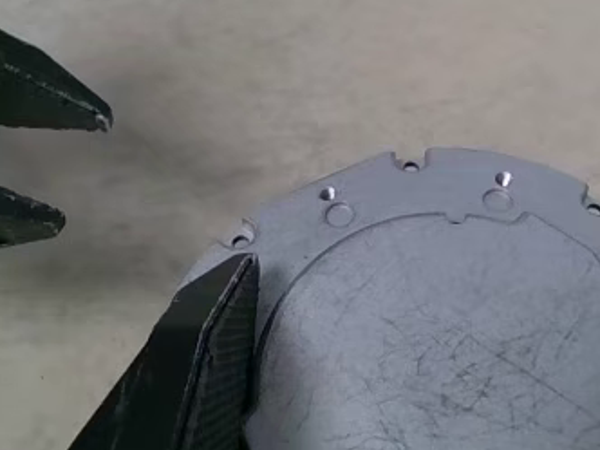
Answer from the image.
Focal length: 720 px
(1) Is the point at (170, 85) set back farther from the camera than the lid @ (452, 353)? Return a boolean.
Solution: True
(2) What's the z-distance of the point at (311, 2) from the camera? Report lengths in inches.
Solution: 8.1
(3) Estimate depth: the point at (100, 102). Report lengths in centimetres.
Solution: 13.9
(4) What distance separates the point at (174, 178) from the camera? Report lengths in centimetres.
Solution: 17.8
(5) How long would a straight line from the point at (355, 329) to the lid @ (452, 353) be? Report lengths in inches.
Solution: 0.5
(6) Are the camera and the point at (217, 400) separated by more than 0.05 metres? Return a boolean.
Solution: True
